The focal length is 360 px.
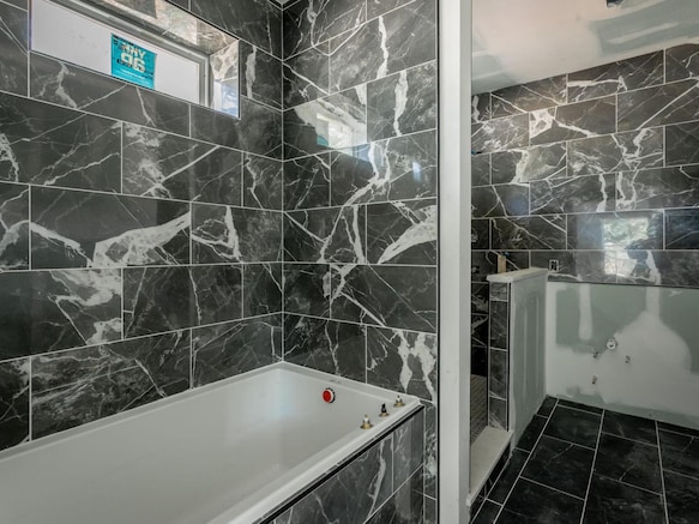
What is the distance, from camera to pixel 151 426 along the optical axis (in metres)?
1.49

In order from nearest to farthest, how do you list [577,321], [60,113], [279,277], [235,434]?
1. [60,113]
2. [235,434]
3. [279,277]
4. [577,321]

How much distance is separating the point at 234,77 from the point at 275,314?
1.30 meters

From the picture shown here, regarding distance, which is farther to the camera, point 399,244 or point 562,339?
point 562,339

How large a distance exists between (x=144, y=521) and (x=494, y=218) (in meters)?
3.25

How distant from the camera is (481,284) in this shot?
3.19 metres

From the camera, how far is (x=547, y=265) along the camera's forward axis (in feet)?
10.1

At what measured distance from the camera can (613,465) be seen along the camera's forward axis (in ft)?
6.80

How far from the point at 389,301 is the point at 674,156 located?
8.14 feet

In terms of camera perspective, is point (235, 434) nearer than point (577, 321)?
Yes

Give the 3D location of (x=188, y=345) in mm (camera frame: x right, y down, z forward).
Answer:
(-756, 395, 1677)

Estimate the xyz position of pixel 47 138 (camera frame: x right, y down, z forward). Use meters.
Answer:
(-1.07, -0.44, 1.26)

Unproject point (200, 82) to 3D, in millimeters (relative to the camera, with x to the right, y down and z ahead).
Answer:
(-769, -930, 1843)

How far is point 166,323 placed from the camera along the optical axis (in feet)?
5.22

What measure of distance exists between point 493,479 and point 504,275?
3.86 feet

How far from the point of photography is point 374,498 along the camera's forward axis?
50.3 inches

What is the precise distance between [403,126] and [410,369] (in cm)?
110

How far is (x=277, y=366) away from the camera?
2.07 m

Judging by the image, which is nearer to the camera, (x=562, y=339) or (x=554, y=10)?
(x=554, y=10)

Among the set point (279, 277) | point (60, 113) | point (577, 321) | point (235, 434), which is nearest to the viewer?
point (60, 113)

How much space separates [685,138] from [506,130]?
1.25 metres

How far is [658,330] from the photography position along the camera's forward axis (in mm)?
2620

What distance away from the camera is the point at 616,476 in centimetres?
198
